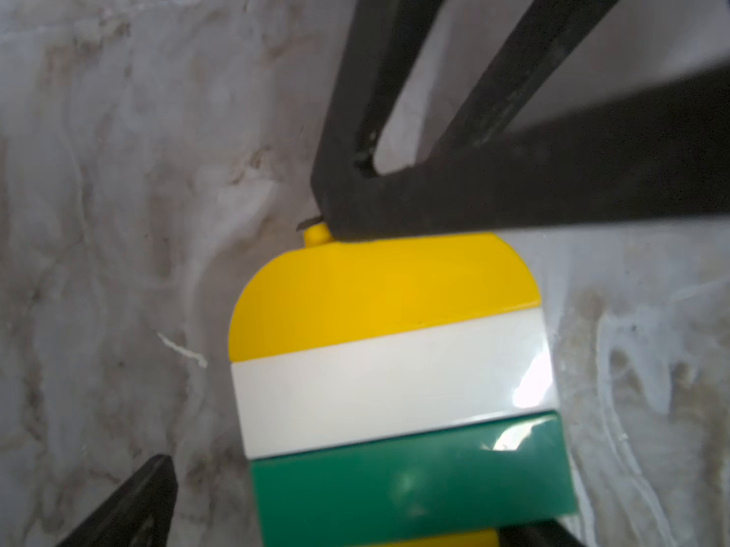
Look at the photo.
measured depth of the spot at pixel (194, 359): 0.10 m
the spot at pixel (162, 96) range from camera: 0.10 m
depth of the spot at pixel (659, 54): 0.11 m
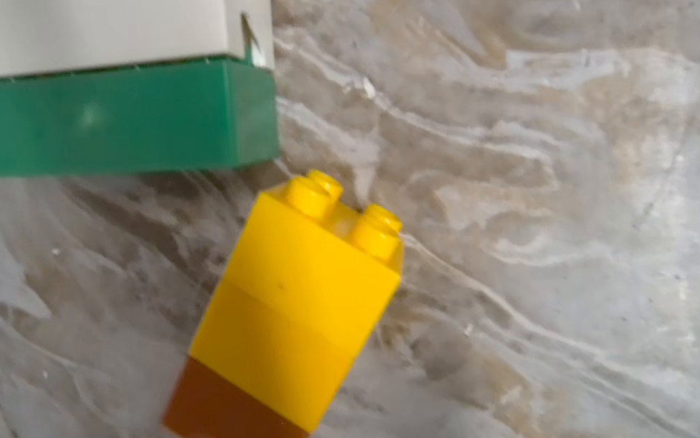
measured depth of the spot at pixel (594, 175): 0.12 m
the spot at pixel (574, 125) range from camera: 0.12 m
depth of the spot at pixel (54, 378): 0.15 m
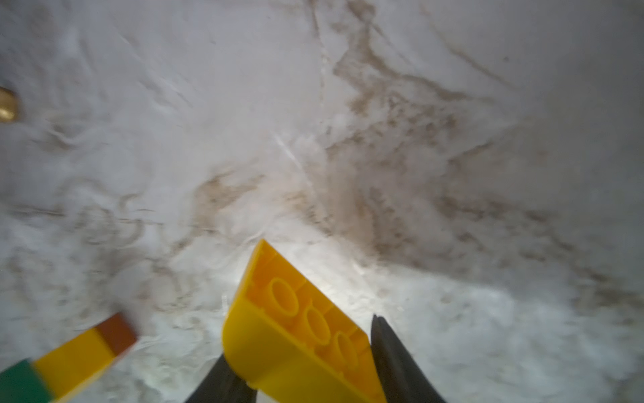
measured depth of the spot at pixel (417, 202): 0.11 m
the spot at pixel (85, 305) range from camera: 0.22 m
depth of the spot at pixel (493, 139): 0.10 m
